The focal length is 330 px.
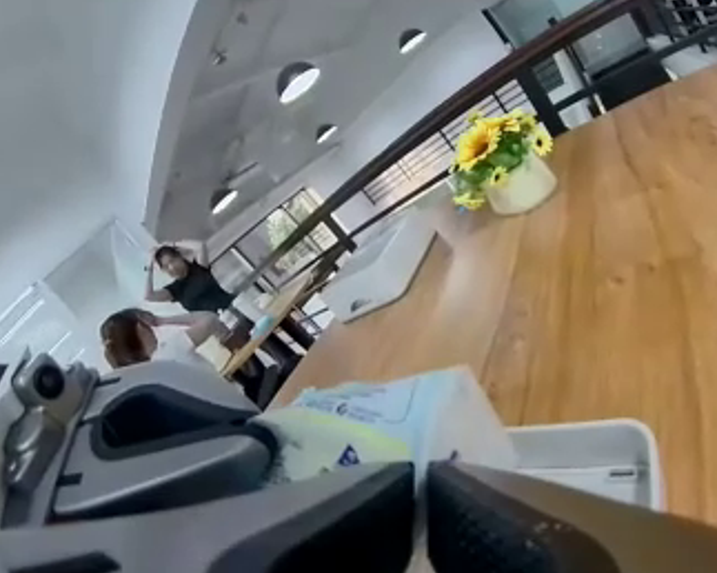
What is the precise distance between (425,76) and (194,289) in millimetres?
5358

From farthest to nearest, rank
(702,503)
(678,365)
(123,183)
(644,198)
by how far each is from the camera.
(123,183) → (644,198) → (678,365) → (702,503)

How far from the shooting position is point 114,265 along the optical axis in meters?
3.054

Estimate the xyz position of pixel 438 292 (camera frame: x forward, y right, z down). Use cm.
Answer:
(52.8, 12.8, 0.9)

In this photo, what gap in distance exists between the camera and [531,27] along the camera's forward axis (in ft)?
13.729

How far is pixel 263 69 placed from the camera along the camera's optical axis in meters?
4.145

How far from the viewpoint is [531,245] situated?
422 mm

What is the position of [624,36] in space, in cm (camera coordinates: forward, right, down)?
(344.8, 389.3, -395.6)

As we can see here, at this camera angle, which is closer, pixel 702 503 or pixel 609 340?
pixel 702 503

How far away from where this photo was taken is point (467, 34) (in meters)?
4.692

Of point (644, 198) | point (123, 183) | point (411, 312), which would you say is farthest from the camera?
point (123, 183)

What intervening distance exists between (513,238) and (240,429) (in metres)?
0.467

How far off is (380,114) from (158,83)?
5.085 metres

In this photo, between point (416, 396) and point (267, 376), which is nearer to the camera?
point (416, 396)

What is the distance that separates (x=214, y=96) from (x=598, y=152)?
15.020 ft

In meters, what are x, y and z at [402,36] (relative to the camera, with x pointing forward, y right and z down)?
(4.728, 0.584, -4.074)

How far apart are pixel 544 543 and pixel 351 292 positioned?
628mm

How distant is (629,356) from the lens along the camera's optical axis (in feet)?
0.650

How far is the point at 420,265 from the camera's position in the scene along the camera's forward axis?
67.9cm

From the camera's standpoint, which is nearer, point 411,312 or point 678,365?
point 678,365

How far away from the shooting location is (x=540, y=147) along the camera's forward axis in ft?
1.404

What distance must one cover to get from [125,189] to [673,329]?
3.859 meters

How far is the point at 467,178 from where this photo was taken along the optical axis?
0.520 metres
